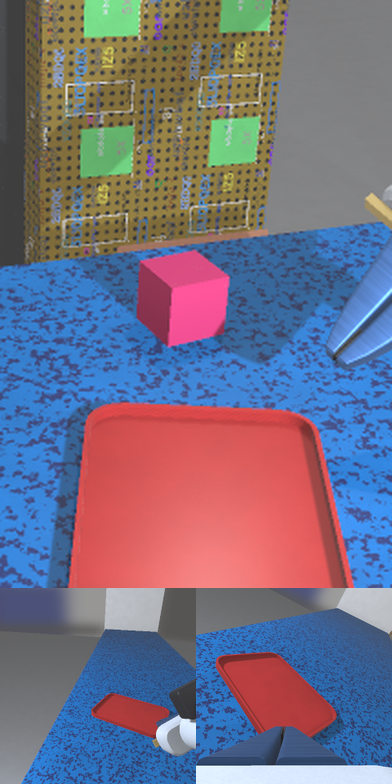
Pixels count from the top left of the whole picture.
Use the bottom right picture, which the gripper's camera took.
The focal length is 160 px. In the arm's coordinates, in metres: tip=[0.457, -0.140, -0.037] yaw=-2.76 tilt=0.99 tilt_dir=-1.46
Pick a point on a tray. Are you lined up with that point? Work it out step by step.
Tray: pixel (274, 693)
Where the gripper would land if lowered straight down: (268, 759)
Error right in the image: about -0.003 m
Error up in the image: about 0.103 m
Image right, in the arm's axes = (cos(yaw), sin(yaw)) = (cos(-2.76), sin(-2.76)) = (-0.928, -0.372)
Image up, in the arm's axes = (-sin(yaw), cos(yaw)) = (0.372, -0.928)
Move = error right * image right + error up * image up = -0.003 * (-0.928, -0.372) + 0.103 * (0.372, -0.928) = (0.041, -0.094) m
Goal = tip + move = (0.457, -0.140) + (0.041, -0.094) = (0.498, -0.234) m
Distance to move = sqrt(0.041^2 + (-0.094)^2) = 0.103 m
Lined up (within 0.02 m)? 0.103 >= 0.02, so no
